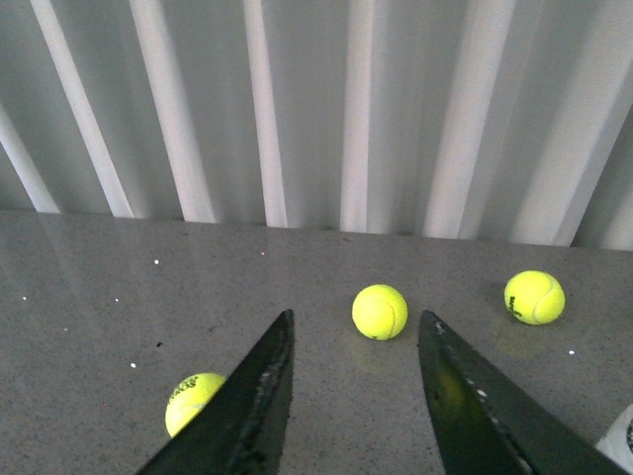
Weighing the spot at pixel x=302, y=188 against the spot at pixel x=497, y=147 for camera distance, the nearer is the spot at pixel x=497, y=147.
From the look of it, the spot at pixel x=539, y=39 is 19.8 inches from the camera.
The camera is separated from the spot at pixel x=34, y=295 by 23.6 inches.
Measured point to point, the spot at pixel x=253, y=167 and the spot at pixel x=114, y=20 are 11.3 inches apart.
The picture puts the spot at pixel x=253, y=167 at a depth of 26.0 inches.
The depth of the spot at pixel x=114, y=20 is 22.3 inches.
